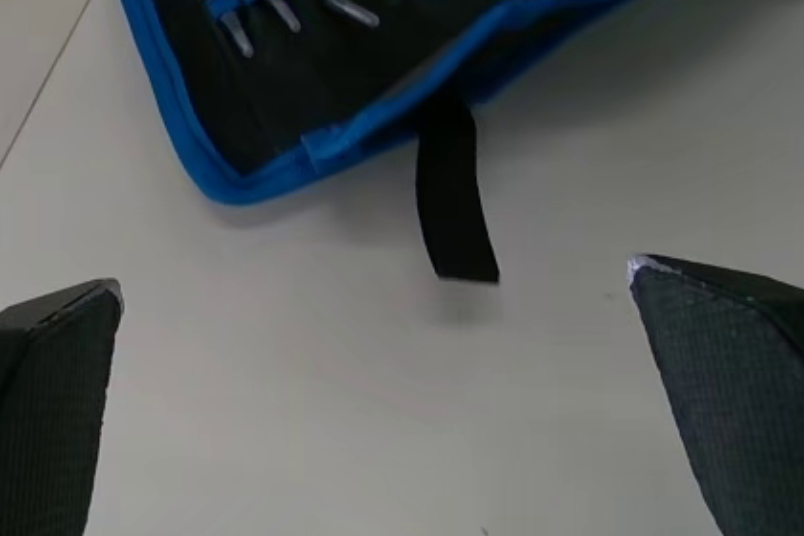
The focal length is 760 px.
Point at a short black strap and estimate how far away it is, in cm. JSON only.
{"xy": [446, 182], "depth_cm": 18.3}
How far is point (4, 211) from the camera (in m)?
0.257
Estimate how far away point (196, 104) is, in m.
0.230
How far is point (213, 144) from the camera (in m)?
0.216
